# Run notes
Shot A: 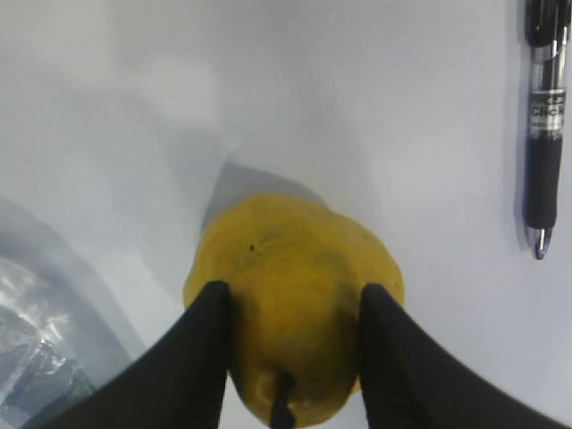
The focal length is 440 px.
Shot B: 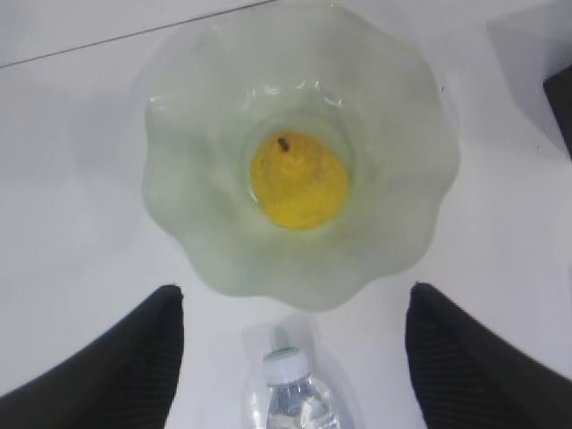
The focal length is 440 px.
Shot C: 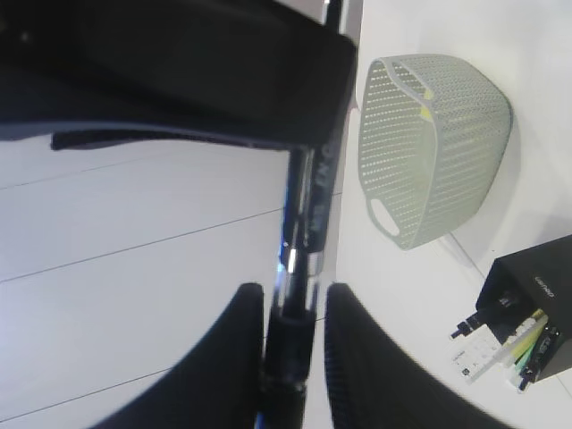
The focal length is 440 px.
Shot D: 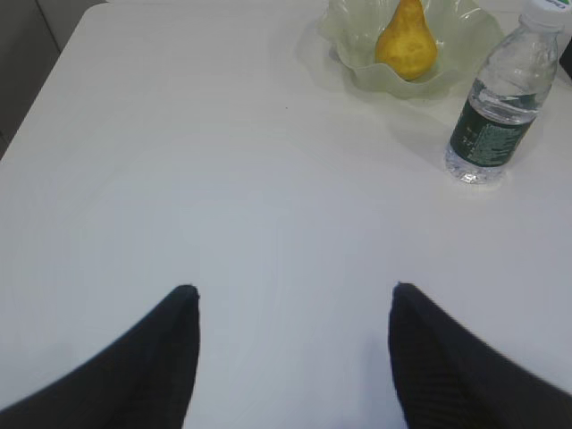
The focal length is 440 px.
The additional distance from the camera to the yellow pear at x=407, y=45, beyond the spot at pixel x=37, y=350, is seventeen centimetres.
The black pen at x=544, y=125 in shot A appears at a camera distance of eighteen centimetres.
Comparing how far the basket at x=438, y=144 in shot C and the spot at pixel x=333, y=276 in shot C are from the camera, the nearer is the basket at x=438, y=144 in shot C.
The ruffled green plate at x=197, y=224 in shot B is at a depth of thirty-five centimetres.
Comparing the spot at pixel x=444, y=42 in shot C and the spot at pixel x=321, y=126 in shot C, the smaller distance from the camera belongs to the spot at pixel x=321, y=126 in shot C.
